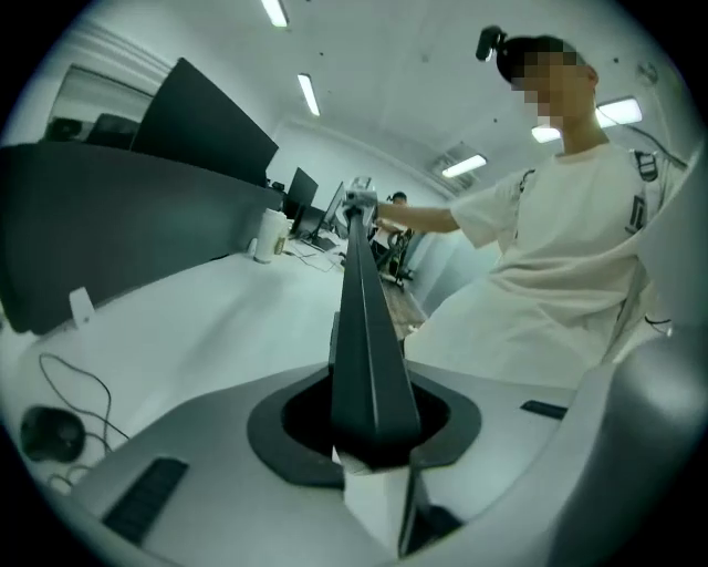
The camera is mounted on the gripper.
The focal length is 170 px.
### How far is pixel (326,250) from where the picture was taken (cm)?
116.0

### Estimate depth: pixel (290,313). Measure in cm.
39.7

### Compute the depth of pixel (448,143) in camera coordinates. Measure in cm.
251.4

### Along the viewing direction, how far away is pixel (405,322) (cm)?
269.3

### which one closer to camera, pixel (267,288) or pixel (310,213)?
pixel (267,288)

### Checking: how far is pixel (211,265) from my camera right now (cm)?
40.4

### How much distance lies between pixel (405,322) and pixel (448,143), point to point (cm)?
353.8

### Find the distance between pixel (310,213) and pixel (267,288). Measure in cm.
89.8

